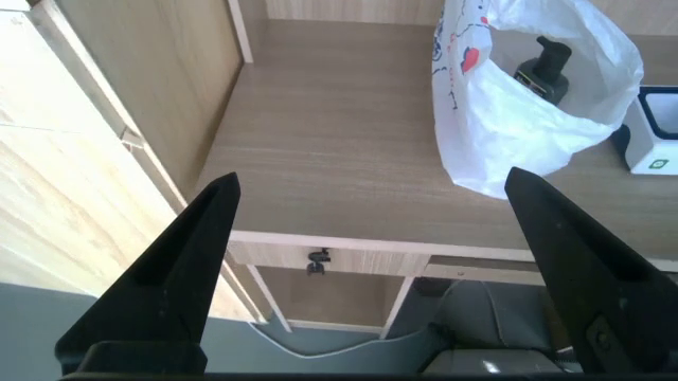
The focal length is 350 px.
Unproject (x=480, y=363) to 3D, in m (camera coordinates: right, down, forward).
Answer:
(0.407, 0.457, 0.951)

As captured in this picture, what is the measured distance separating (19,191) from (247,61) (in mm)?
375

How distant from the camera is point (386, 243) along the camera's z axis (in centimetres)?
40.9

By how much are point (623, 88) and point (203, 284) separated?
49.9 centimetres

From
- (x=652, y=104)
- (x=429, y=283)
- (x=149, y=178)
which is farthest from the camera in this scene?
(x=429, y=283)

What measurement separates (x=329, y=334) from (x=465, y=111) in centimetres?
81.0

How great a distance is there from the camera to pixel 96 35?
0.989ft

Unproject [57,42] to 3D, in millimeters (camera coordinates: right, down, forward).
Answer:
(-214, -121, 276)

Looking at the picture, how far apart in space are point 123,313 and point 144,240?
21.99 inches

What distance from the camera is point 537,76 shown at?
1.384ft

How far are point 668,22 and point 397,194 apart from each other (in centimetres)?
64.6

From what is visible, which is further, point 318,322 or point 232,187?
point 318,322

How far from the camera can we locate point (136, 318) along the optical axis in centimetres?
7.4

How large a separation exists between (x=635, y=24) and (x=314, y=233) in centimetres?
72.0

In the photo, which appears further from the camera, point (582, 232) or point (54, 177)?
point (54, 177)

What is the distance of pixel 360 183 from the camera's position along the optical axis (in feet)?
1.481

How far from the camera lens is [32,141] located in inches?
14.93

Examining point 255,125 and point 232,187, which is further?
point 255,125

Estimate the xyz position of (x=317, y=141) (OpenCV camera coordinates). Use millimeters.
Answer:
(-21, -78, 493)

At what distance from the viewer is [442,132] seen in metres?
0.433

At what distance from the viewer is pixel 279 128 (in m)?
0.507

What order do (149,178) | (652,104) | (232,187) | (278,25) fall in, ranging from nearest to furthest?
(232,187) < (149,178) < (652,104) < (278,25)

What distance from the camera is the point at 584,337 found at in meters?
0.087
